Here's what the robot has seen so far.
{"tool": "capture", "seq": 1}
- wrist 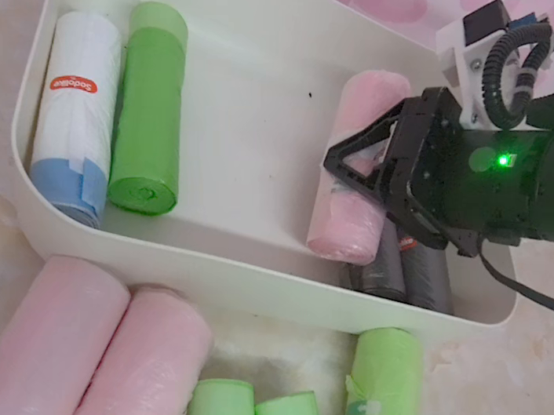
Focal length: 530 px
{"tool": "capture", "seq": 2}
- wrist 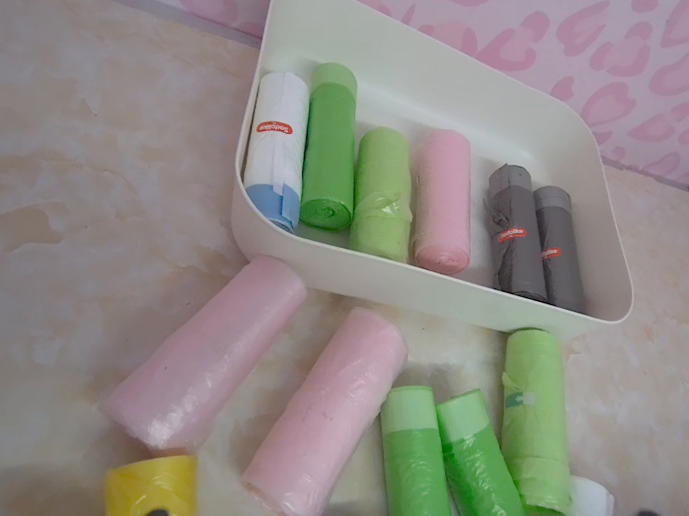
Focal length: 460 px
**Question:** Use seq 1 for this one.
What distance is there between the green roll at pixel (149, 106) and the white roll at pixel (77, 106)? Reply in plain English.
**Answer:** The estimated distance from the white roll at pixel (77, 106) to the green roll at pixel (149, 106) is 4.7 cm.

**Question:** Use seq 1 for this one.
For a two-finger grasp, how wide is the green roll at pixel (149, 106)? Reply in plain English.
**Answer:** The width across the green roll at pixel (149, 106) works out to 4.0 cm.

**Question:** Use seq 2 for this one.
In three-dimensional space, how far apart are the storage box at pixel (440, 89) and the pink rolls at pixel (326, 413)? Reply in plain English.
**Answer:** Measured in 3D, the distance from the storage box at pixel (440, 89) to the pink rolls at pixel (326, 413) is 34.7 cm.

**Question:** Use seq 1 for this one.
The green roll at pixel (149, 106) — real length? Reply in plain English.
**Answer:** At full length, the green roll at pixel (149, 106) measures close to 14.9 cm.

